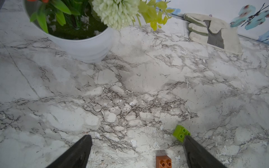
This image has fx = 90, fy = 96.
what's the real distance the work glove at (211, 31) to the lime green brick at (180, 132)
Somewhere around 36.5 cm.
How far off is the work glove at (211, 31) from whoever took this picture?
35.5 cm or so.
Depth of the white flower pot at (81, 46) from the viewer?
Around 14.7 cm.
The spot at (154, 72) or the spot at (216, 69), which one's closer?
Pretty sure it's the spot at (154, 72).
